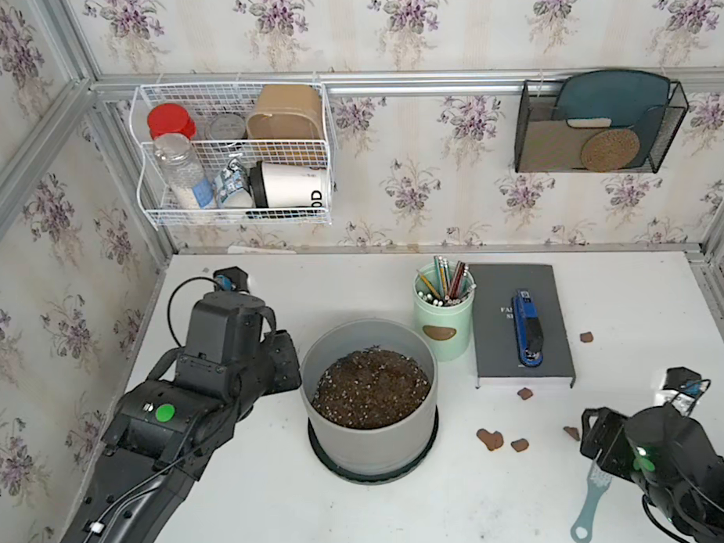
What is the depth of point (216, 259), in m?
1.243
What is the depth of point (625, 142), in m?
0.978
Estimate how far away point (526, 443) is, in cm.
94.2
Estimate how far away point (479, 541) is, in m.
0.850
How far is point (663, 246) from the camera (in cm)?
127.6
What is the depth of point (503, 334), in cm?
104.1
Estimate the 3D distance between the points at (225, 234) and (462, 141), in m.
0.552
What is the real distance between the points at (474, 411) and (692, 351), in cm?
43.2
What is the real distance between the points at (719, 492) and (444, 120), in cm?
76.4
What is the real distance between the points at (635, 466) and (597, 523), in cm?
27.0
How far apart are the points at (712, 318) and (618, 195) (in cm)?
30.5
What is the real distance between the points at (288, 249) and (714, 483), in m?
0.954
